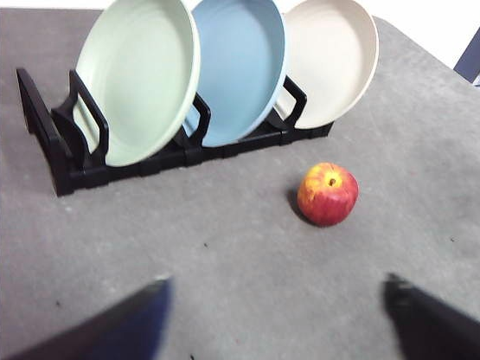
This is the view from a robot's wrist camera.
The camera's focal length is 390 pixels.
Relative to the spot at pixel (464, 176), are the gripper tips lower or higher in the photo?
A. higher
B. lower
B. lower
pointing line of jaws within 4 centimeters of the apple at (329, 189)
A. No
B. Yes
A. No
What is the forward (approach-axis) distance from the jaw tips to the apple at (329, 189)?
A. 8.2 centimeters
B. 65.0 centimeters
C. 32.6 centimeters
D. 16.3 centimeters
C. 32.6 centimeters
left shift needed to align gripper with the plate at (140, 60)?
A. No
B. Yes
B. Yes
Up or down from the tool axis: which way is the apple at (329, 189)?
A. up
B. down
B. down
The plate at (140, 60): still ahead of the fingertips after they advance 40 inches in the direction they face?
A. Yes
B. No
B. No
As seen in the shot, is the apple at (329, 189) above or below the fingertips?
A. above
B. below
A. above
